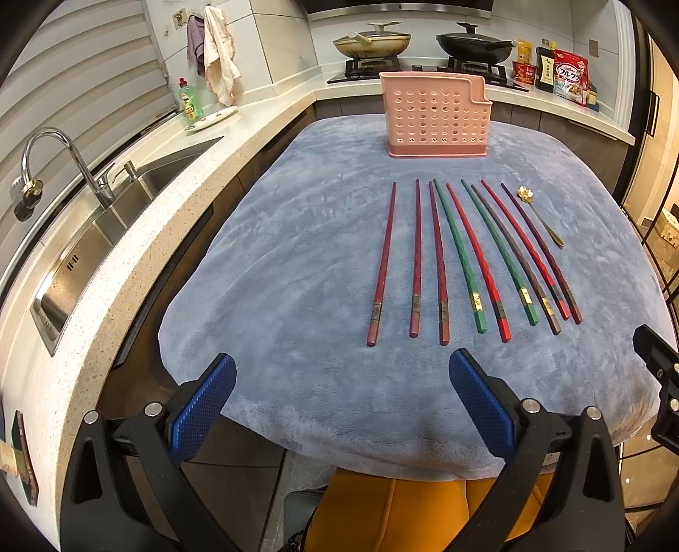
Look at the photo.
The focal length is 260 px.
- Give me the range from the camera to the spot at (222, 300). Use inches. Answer in JSON.
- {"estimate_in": 10.5}
- Is the spot at (322, 168) more than 9 inches from where the picture was taken? Answer in JSON.
- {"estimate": true}
- What's the spatial distance between the spot at (414, 327) and the spot at (525, 269)? Use inches. Answer in JSON.
- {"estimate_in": 5.8}
- The spot at (419, 59) further away than the spot at (414, 327)? Answer in JSON.
- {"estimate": true}
- So which is further, the spot at (471, 119) or the spot at (290, 429)? Answer in JSON.
- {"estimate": "spot at (471, 119)"}
- How far is it from the spot at (222, 300) over to the spot at (419, 59)? Use inches. Answer in JSON.
- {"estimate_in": 55.2}
